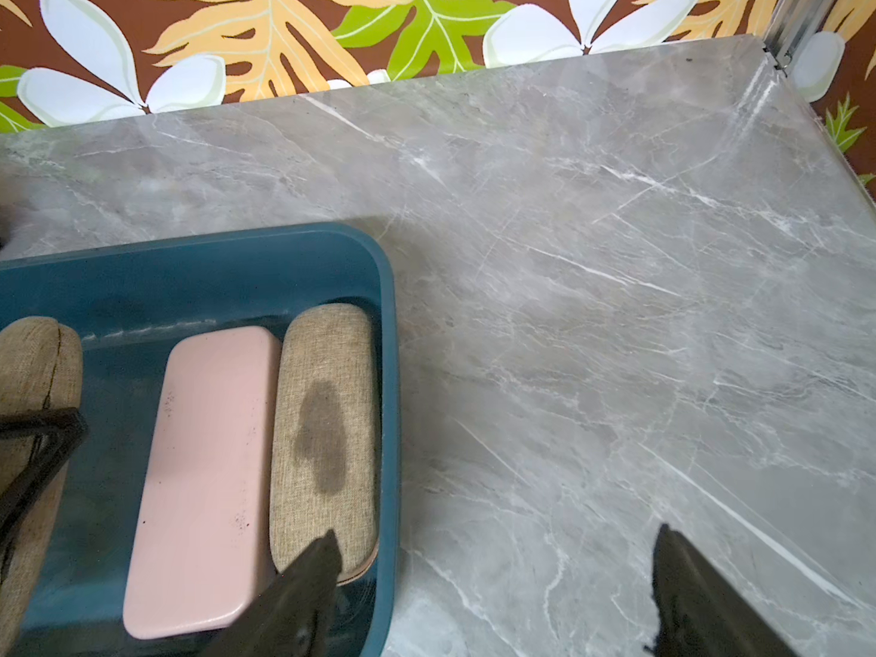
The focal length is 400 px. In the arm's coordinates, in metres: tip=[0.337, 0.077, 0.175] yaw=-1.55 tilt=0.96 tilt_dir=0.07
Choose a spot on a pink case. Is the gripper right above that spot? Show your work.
Pink case: pixel (206, 469)
Spot straight below the gripper: (505, 562)
Gap right in the image: about -0.174 m
Gap up in the image: about 0.043 m
Image right, in the arm's axes = (cos(yaw), sin(yaw)) = (cos(-1.55), sin(-1.55)) = (0.021, -1.000)
Image up, in the arm's axes = (-sin(yaw), cos(yaw)) = (1.000, 0.021)
Move = gap right * image right + gap up * image up = -0.174 * (0.021, -1.000) + 0.043 * (1.000, 0.021) = (0.039, 0.175) m
Goal = tip + move = (0.337, 0.077) + (0.039, 0.175) = (0.376, 0.252) m
Distance to move = sqrt(0.039^2 + 0.175^2) = 0.179 m
Lined up (within 0.02 m)? 0.179 >= 0.02, so no
